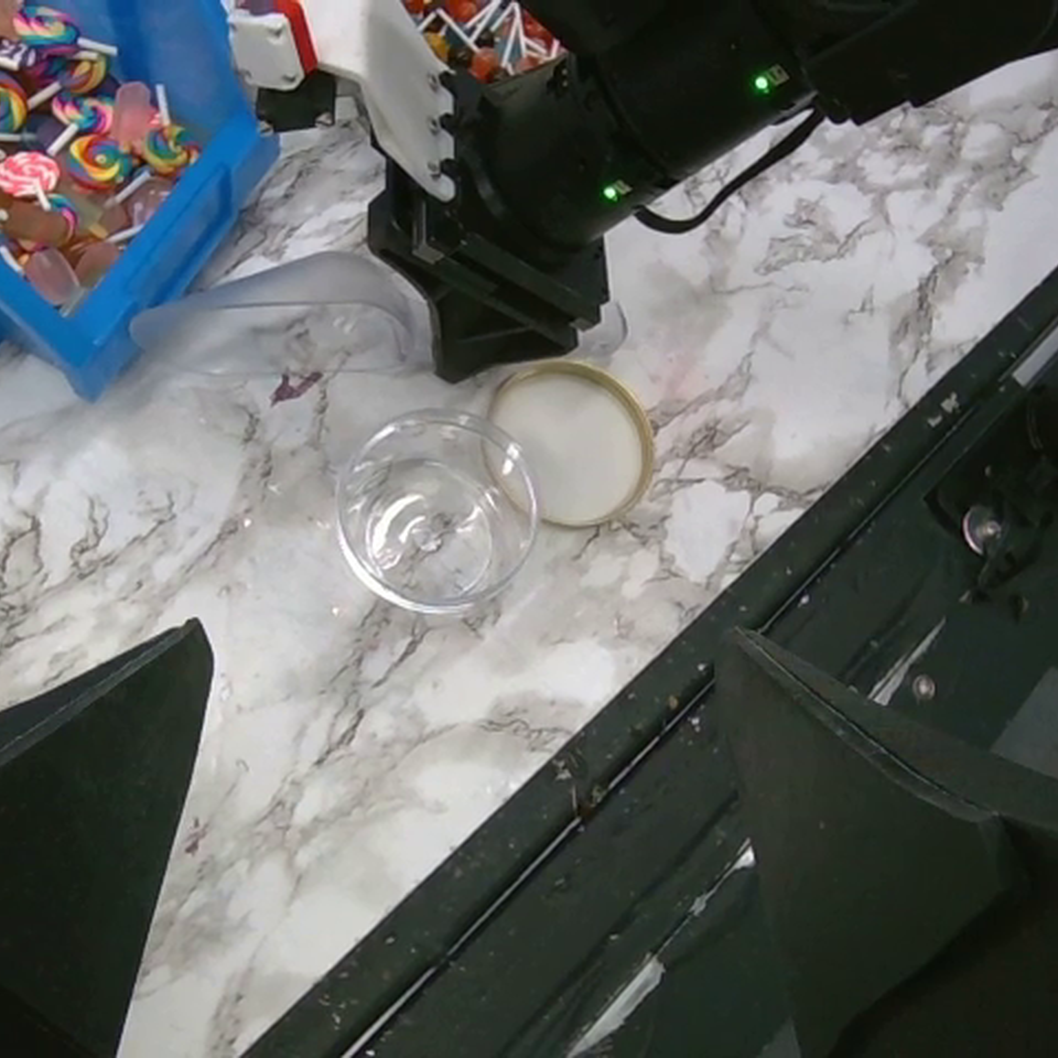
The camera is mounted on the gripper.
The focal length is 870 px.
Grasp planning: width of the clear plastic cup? Approx. 9.4 centimeters
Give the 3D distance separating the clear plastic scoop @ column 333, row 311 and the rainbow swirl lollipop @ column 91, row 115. Approx. 13.1 centimeters
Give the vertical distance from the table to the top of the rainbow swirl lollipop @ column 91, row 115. Approx. 4.3 centimeters
